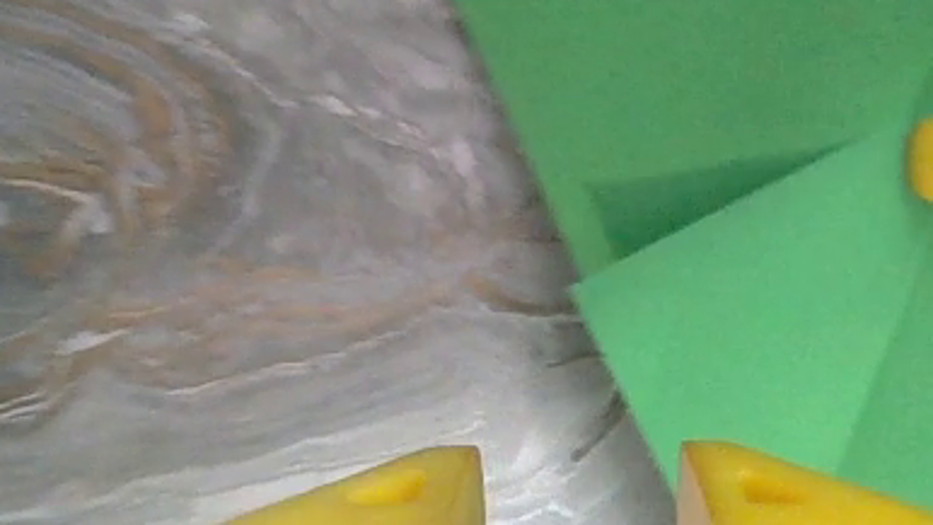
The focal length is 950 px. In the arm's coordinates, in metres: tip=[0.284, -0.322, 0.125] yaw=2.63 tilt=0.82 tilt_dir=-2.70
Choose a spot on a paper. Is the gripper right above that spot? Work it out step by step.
Paper: at (709, 10)
Spot straight below the gripper: (272, 410)
Gap right in the image ~ 0.078 m
Gap up in the image ~ 0.084 m
Image right, in the arm's axes = (cos(yaw), sin(yaw)) = (cos(2.63), sin(2.63)) = (-0.872, 0.490)
Image up, in the arm's axes = (-sin(yaw), cos(yaw)) = (-0.490, -0.872)
Move = gap right * image right + gap up * image up = 0.078 * (-0.872, 0.490) + 0.084 * (-0.490, -0.872) = (-0.109, -0.035) m
Target = tip + move = (0.284, -0.322) + (-0.109, -0.035) = (0.175, -0.357) m
Distance to move = sqrt((-0.109)**2 + (-0.035)**2) = 0.114 m
Lined up (within 0.02 m)? 0.114 >= 0.02, so no
